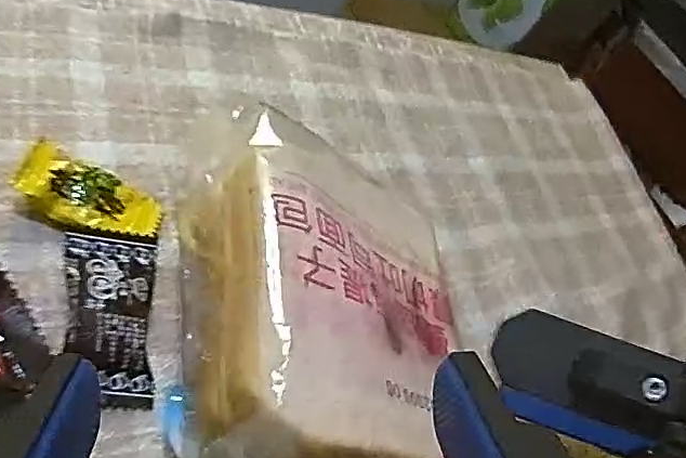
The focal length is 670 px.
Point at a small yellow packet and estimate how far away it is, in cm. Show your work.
Location: (68, 193)
Edge pixels: (18, 166), (154, 234)
Apparent span = √((154 − 18)² + (234 − 166)²) = 152 px
Real span ≈ 4.8 cm
Depth = focal length × real span / apparent span = 670 × 4.8 / 152 = 21.2 cm
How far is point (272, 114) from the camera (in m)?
0.206
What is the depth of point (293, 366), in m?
0.149
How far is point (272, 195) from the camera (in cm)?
17.8
